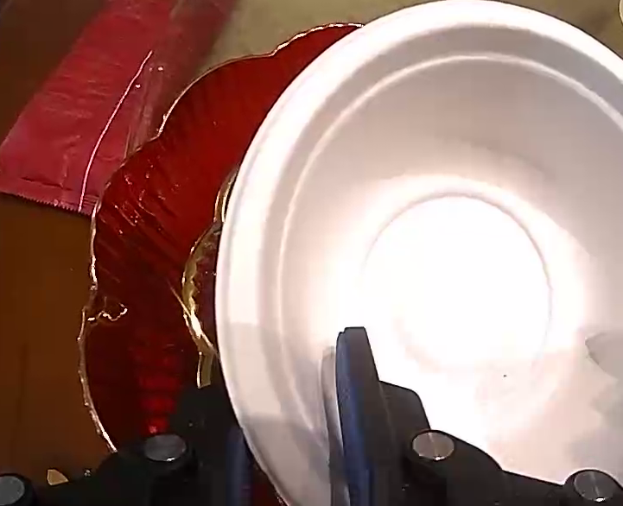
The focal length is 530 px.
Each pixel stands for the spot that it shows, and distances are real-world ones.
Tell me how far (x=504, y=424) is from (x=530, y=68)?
0.097 meters

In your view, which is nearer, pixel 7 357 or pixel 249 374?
pixel 249 374

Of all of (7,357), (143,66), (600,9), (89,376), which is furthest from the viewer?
(600,9)

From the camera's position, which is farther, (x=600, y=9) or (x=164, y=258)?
(x=600, y=9)

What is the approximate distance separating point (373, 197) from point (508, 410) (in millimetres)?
73

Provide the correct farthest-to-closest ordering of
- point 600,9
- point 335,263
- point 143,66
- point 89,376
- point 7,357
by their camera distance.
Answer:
point 600,9, point 143,66, point 7,357, point 335,263, point 89,376

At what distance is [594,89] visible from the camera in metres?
0.122

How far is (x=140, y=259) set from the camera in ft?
0.454

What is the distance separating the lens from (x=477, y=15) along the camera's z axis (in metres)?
0.112

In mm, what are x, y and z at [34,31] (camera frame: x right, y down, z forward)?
(-180, -140, 289)

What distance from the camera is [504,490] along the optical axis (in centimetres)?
7.0

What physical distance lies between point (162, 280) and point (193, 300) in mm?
10

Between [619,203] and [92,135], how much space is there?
0.726ft

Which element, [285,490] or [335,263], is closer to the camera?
[285,490]

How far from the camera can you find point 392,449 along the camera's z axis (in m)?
0.081

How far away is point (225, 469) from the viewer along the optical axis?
0.258ft

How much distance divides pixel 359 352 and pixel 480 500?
45 millimetres

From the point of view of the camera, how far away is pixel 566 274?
0.150 metres

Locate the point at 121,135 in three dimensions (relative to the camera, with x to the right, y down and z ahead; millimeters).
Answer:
(-89, -55, 235)

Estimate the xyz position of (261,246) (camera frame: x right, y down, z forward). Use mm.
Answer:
(-9, -1, 96)

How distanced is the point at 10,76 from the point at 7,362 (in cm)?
17.6

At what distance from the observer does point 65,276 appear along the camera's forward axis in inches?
8.36

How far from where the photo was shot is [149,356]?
12.8cm
